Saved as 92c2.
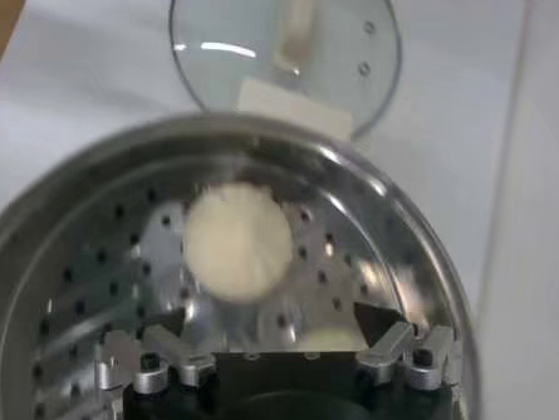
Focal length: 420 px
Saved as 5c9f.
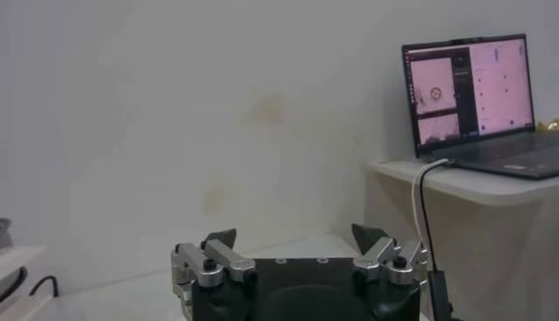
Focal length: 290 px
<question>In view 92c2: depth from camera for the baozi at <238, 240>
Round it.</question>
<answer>approximately 0.26 m</answer>
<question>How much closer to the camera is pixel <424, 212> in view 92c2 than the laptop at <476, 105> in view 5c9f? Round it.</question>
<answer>0.19 m</answer>
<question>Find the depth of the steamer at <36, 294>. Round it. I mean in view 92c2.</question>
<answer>approximately 0.26 m</answer>
